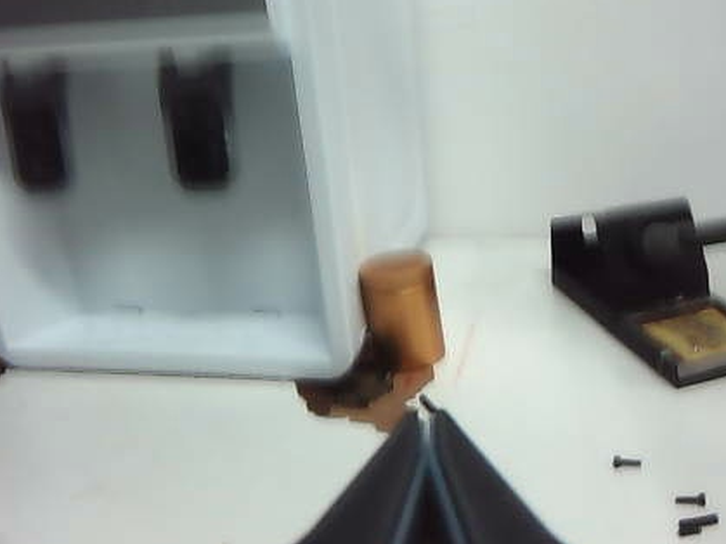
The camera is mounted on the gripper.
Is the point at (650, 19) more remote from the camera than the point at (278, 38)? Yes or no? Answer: Yes.
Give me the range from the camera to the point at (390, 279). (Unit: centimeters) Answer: 49.7 centimetres.
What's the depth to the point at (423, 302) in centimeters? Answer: 50.4 centimetres.
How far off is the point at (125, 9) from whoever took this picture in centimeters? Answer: 41.9 centimetres.
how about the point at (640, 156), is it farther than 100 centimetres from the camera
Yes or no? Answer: No.
